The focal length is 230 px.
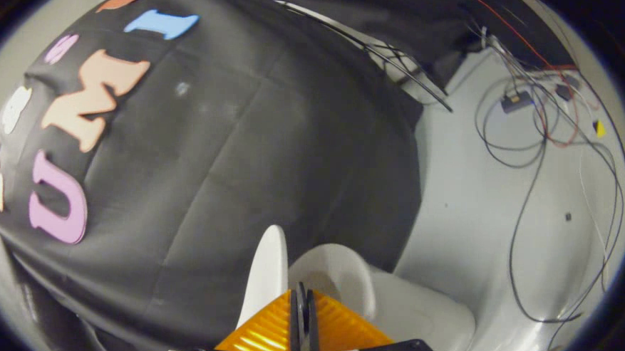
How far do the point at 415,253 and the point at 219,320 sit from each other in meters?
0.596

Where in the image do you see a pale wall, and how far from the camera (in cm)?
(481, 213), 41.5 cm

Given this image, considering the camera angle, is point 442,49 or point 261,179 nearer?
point 261,179

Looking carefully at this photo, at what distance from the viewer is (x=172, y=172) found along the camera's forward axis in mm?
476

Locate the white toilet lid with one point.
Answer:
(266,270)

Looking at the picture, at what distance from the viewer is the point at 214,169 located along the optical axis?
19.67 inches

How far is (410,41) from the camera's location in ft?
2.456

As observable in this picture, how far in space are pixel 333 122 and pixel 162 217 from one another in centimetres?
51.5

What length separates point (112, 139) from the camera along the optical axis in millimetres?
435

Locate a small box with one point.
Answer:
[515,100]

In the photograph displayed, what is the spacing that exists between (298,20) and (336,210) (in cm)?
75.1

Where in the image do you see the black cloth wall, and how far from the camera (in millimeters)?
(239, 143), 516 millimeters

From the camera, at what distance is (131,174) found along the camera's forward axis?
1.477ft

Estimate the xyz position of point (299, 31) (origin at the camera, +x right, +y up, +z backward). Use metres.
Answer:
(-0.035, 0.547, -0.610)

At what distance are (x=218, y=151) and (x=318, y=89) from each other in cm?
32.1

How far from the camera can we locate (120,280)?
43.1cm

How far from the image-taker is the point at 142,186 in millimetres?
456

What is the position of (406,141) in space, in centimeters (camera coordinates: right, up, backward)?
(30.4, 13.0, -69.3)

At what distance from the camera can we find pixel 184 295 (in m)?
0.467
